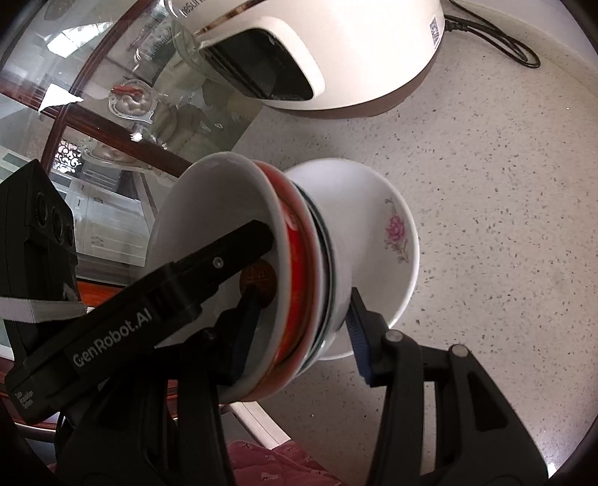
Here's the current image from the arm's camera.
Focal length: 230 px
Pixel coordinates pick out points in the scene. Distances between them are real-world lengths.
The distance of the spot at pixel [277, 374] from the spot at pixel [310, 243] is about 0.055 metres.
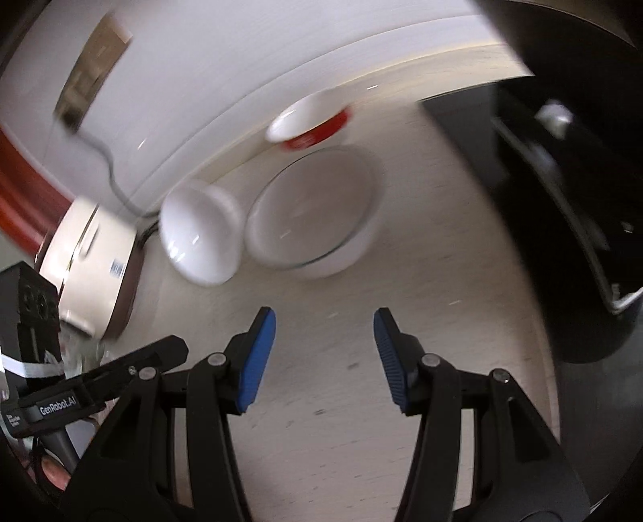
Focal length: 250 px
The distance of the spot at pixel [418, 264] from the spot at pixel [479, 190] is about 0.089 metres.
